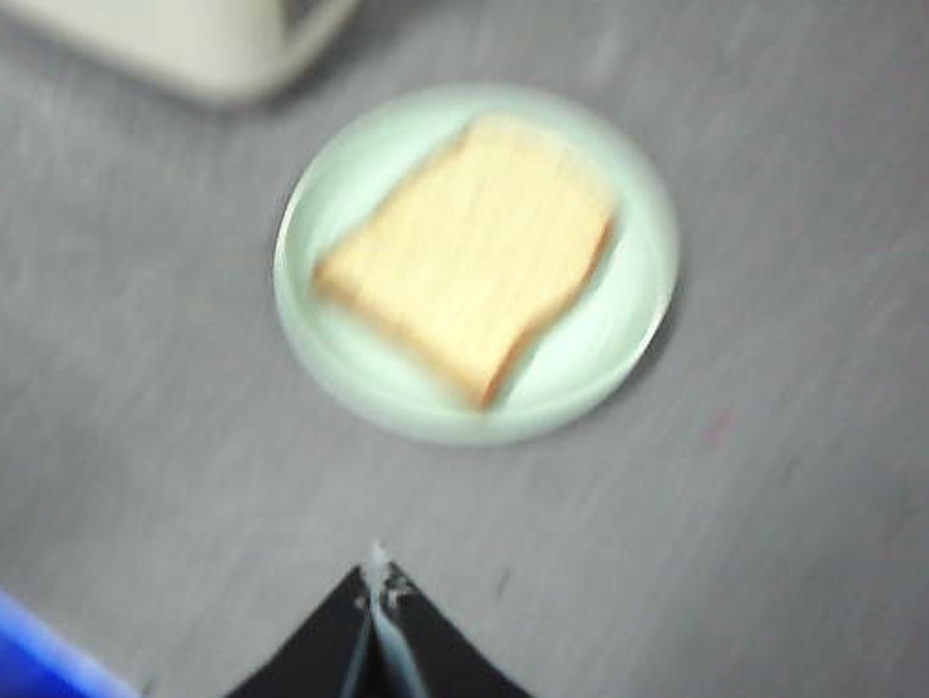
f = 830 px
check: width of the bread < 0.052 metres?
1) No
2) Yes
1
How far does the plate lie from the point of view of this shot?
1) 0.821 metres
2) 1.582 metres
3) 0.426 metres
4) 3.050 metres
3
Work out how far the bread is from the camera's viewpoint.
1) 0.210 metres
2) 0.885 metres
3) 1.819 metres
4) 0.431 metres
4
